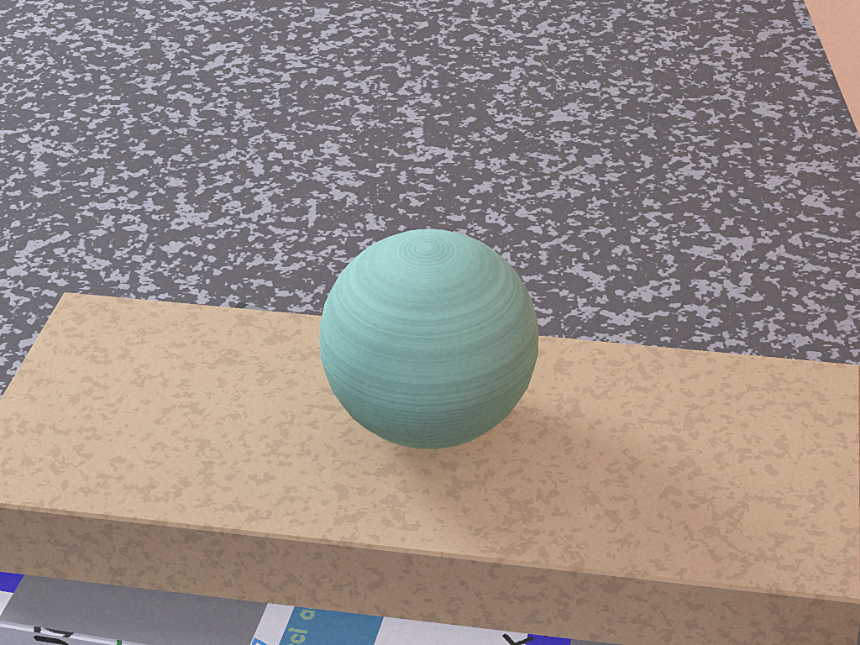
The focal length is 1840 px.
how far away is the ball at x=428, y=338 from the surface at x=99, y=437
0.10 metres
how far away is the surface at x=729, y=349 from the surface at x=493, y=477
0.22 metres
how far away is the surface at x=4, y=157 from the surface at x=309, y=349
0.31 metres
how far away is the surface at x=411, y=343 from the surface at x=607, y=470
0.06 metres
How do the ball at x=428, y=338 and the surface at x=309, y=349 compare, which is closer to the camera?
the ball at x=428, y=338
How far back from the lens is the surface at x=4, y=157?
0.77 metres
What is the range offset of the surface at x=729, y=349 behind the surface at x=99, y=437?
0.18 metres
